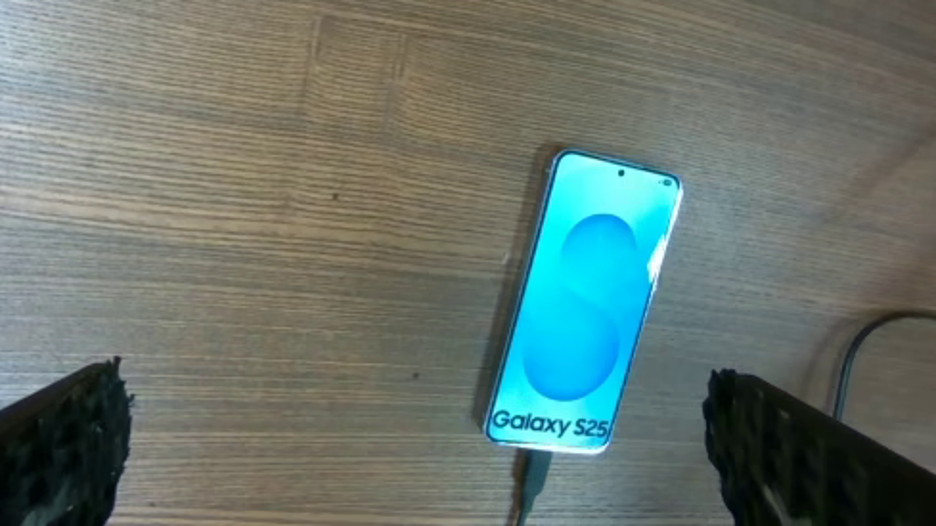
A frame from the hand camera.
Can u tell how long the phone at x=609, y=207 is
Report lengths in cm. No need to be exact. Tell me briefly. -> around 15 centimetres
